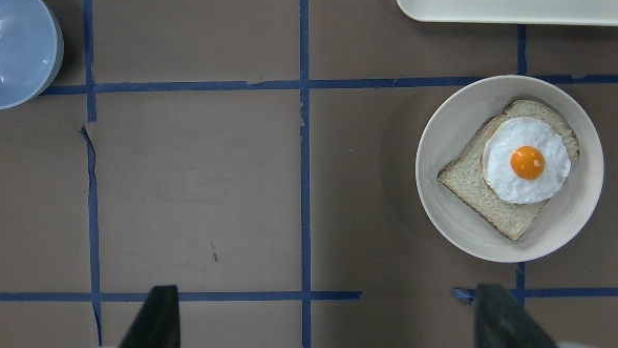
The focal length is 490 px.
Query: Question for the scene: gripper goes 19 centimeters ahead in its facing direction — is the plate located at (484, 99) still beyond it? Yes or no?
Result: Yes
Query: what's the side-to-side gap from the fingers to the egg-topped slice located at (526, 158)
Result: Looks like 23.6 centimeters to the right.
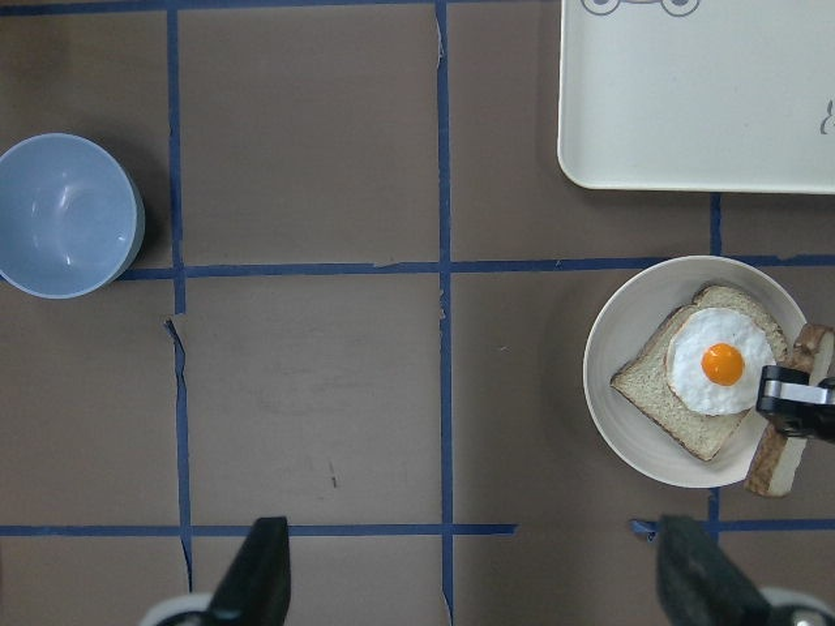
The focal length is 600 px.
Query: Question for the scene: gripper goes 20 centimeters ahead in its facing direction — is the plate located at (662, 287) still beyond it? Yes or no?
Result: Yes
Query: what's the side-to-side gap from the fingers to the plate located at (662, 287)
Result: Looks like 19.4 centimeters to the right.
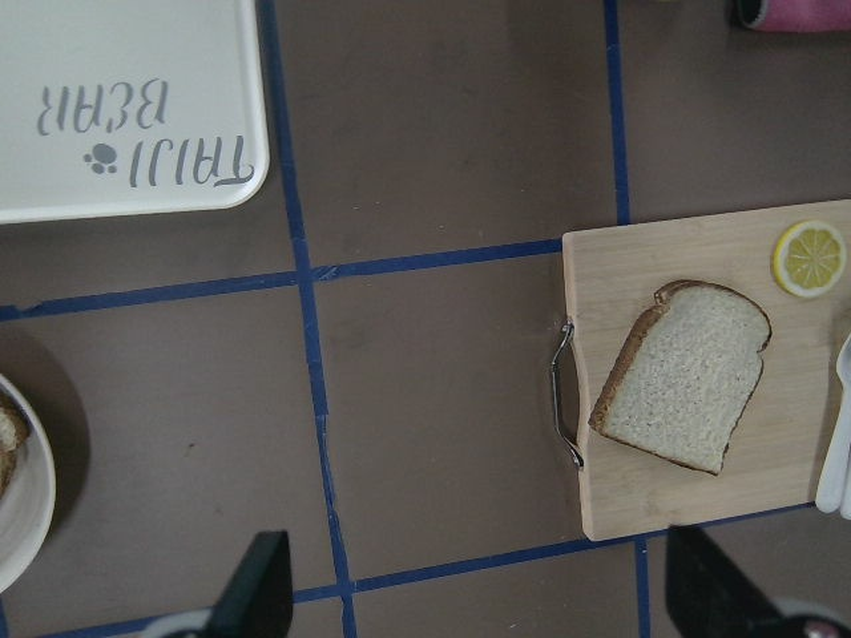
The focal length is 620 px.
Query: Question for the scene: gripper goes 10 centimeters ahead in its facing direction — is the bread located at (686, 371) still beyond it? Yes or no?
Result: Yes
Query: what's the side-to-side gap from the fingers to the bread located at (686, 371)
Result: Looks like 17.6 centimeters to the right.
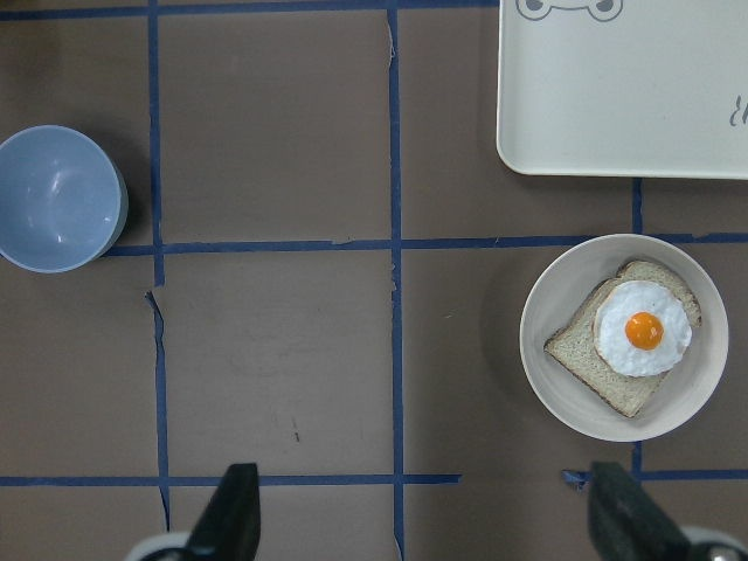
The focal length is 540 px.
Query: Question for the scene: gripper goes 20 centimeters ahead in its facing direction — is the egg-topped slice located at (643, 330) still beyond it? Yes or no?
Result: Yes
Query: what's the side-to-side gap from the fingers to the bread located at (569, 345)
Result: Looks like 17.0 centimeters to the right.
